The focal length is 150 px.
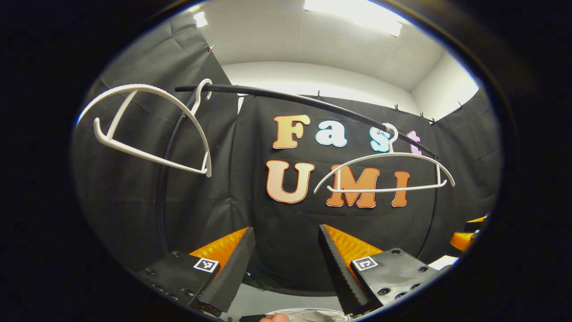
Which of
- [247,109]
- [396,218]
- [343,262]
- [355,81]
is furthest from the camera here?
[355,81]

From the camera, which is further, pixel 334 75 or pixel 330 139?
pixel 334 75

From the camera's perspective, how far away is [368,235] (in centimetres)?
76.9

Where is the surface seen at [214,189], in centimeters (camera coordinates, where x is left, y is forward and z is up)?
(45.3, 82.0, -19.1)

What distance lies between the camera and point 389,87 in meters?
1.291

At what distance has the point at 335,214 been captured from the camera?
82.9 centimetres

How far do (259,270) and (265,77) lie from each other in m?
2.193

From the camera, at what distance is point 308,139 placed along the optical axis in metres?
0.954

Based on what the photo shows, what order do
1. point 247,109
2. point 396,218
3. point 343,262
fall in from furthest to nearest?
point 247,109 → point 396,218 → point 343,262

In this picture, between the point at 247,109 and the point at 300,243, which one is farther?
the point at 247,109

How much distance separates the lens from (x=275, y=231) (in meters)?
0.870

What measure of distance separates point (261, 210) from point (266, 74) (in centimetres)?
161.8

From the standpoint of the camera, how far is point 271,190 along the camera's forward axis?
0.920 m

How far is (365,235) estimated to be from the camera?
0.771 m

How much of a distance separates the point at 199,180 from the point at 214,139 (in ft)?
0.977

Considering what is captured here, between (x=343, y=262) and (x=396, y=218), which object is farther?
(x=396, y=218)

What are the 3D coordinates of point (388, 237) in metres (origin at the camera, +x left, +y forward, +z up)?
(-0.764, 0.708, -0.626)

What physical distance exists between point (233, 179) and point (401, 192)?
1.206m

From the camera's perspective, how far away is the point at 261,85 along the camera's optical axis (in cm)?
132.6

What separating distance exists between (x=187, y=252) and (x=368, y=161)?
1.362 m

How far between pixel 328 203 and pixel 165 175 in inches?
34.07

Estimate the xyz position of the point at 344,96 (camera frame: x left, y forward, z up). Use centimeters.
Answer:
(-55.5, 112.8, 71.2)

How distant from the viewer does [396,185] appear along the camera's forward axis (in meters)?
0.793
